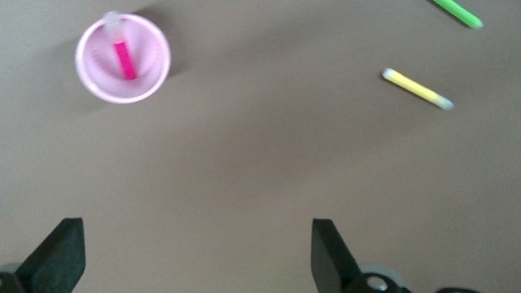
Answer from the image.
What lateral and vertical jog brings the TCP onto the line toward the pink cup at (x=111, y=92)?
(A) 11.0 centimetres right, 4.4 centimetres up (B) 11.0 centimetres left, 4.4 centimetres up (C) 11.0 centimetres right, 4.4 centimetres down (D) 11.0 centimetres left, 4.4 centimetres down
Answer: (B)
In the image from the wrist camera, what shift lines the gripper up on the pink marker at (x=113, y=19)?
(A) 9.5 centimetres right, 11.7 centimetres down (B) 9.5 centimetres right, 11.7 centimetres up (C) 9.5 centimetres left, 11.7 centimetres up (D) 9.5 centimetres left, 11.7 centimetres down
Answer: (C)
What's the forward offset of the pink cup at (x=111, y=92) from the fingertips along the tool axis?
(A) 45.8 centimetres (B) 25.4 centimetres (C) 148.7 centimetres (D) 82.6 centimetres
Answer: (B)
